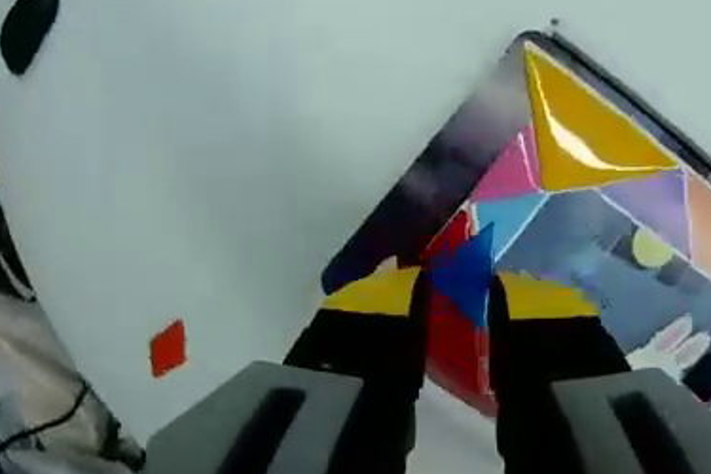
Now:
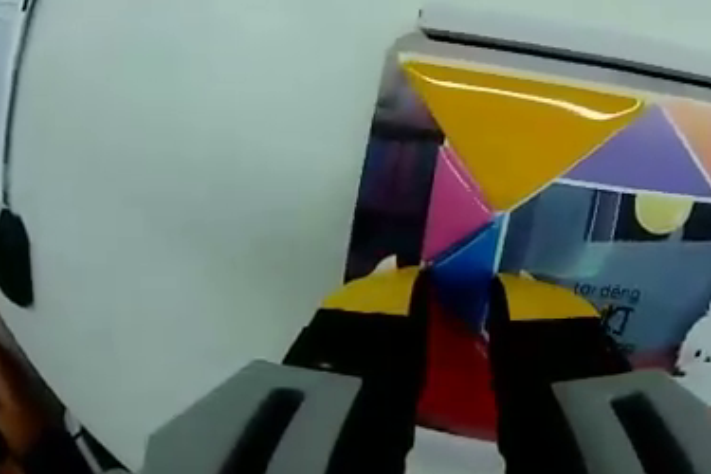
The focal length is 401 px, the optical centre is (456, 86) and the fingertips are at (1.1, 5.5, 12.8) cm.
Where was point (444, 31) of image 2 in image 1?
[568, 42]
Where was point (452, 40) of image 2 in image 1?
[569, 53]
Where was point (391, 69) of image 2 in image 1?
[508, 56]
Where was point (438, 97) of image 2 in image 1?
[542, 88]
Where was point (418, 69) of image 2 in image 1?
[535, 61]
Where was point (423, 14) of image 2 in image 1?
[556, 23]
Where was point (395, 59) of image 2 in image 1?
[519, 46]
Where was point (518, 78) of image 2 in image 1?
[602, 103]
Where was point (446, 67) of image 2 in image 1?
[558, 70]
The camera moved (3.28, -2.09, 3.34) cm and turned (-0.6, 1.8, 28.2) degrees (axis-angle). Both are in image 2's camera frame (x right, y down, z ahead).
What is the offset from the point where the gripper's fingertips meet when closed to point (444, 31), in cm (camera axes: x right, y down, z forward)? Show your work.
Match in image 1: (568, 42)
Lens distortion: small
Without the rotation = (568, 42) rotated by (0.6, -1.8, -28.2) degrees = (520, -6)
Shift in x = 520 − 444 = 76 px
Pixels from centre = 520 − 456 = 64 px
Depth = (focal length × move right − pixels from centre × move ahead) ÷ shift = (401 × 3.28 − 64 × 3.34) ÷ 76 = (1315.28 − 213.76) ÷ 76 = 1101.52 ÷ 76 = 14.5 cm
Right of the camera = (x − centre x) × depth ÷ focal length = (444 − 456) × 14.5 ÷ 401 = -0.4 cm
Down from the camera = (y − centre y) × depth ÷ focal length = (31 − 86) × 14.5 ÷ 401 = -2.0 cm
Offset = (right, down, depth) − fingertips = (-0.4, -2.0, 14.5) − (1.1, 5.5, 12.8) = (-1.5, -7.5, 1.7) cm
If I closed now, would that point be between the fingertips? no
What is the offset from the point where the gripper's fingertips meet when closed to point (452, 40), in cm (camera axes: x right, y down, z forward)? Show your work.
Match in image 1: (569, 53)
Lens distortion: small
Without the rotation = (569, 53) rotated by (0.6, -1.8, -28.2) degrees = (526, 3)
Shift in x = 526 − 452 = 74 px
Pixels from centre = 526 − 456 = 70 px
Depth = (focal length × move right − pixels from centre × move ahead) ÷ shift = (401 × 3.28 − 70 × 3.34) ÷ 74 = (1315.28 − 233.8) ÷ 74 = 1081.48 ÷ 74 = 14.6 cm
Right of the camera = (x − centre x) × depth ÷ focal length = (452 − 456) × 14.6 ÷ 401 = -0.1 cm
Down from the camera = (y − centre y) × depth ÷ focal length = (40 − 86) × 14.6 ÷ 401 = -1.7 cm
Offset = (right, down, depth) − fingertips = (-0.1, -1.7, 14.6) − (1.1, 5.5, 12.8) = (-1.2, -7.2, 1.8) cm
If I closed now, would that point be between the fingertips? no
